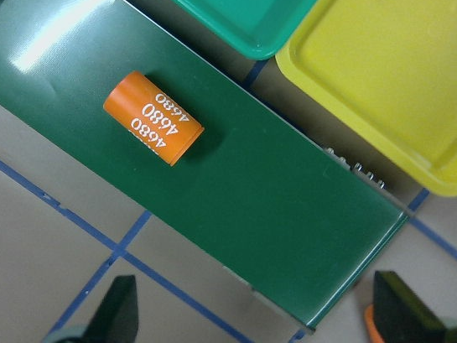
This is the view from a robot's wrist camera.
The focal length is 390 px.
Query: Does a 10 cm opening suffice to grasp the plain orange cylinder at (137, 103) across its width?
1: No
2: Yes
Result: 2
Query: Estimate the actual length of the plain orange cylinder at (137, 103).
1: 5.1 cm
2: 8.3 cm
Result: 2
Query: In this picture, how far from the camera is the plain orange cylinder at (137, 103)?
1: 9.5 cm
2: 22.1 cm
3: 14.5 cm
4: 33.8 cm
Result: 4
